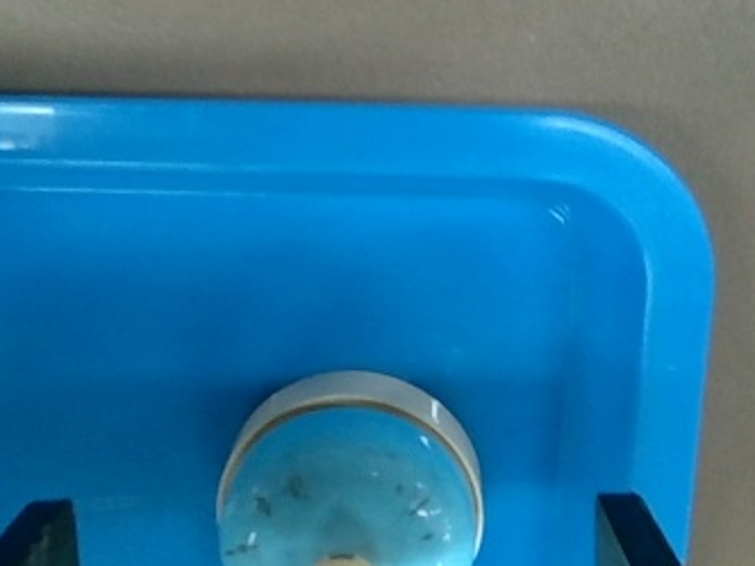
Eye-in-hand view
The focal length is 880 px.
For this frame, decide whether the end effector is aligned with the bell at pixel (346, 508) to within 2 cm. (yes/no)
yes
